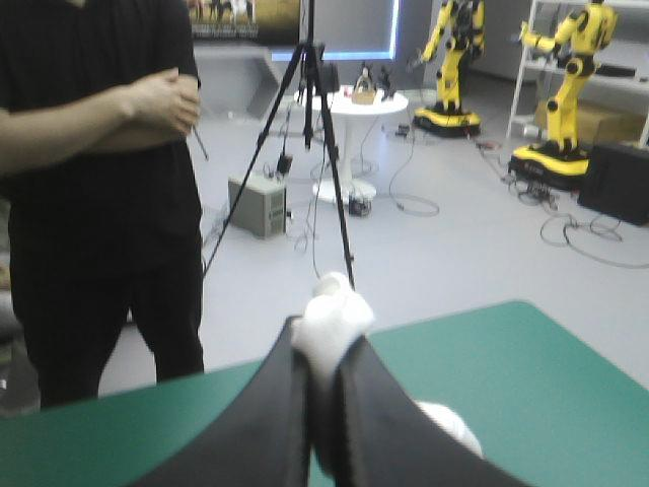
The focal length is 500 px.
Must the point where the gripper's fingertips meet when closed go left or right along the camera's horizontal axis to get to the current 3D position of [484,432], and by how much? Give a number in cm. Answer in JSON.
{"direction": "right", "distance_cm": 25.4}

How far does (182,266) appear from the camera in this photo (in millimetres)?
1128

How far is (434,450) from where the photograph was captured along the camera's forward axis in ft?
0.216

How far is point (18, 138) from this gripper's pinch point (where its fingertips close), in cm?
81.1

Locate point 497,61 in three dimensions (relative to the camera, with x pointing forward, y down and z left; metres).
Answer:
(5.157, -1.607, -1.807)

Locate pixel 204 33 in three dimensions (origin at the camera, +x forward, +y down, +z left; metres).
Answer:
(4.150, -1.520, 0.952)

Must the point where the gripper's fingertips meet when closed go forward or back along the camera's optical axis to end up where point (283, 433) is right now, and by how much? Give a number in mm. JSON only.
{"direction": "back", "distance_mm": 50}

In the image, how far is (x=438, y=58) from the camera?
14.012 ft

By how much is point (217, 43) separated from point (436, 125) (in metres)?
1.928

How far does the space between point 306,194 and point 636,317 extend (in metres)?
1.793

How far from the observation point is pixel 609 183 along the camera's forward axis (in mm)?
3057

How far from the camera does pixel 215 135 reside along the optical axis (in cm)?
382.8

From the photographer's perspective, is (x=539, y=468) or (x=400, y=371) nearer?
(x=539, y=468)

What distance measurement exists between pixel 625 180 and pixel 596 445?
2.659 metres

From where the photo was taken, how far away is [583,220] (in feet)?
9.916

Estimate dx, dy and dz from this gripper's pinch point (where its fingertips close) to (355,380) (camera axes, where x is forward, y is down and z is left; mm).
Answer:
(-34, -4, -4)

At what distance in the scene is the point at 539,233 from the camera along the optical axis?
9.275ft

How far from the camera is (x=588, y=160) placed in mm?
3166

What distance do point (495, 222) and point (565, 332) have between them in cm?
197.7

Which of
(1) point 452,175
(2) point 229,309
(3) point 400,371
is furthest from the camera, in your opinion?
(1) point 452,175

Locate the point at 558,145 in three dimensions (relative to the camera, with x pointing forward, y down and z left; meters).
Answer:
(3.513, -0.508, -1.653)

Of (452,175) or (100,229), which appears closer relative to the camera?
(100,229)

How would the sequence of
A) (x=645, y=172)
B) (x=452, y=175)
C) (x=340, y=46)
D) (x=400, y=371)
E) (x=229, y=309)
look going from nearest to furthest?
(x=400, y=371)
(x=229, y=309)
(x=645, y=172)
(x=452, y=175)
(x=340, y=46)

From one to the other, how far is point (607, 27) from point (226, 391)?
3264 mm

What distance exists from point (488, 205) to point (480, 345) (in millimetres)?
2304

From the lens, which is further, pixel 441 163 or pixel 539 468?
pixel 441 163

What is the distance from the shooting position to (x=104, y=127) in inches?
32.51
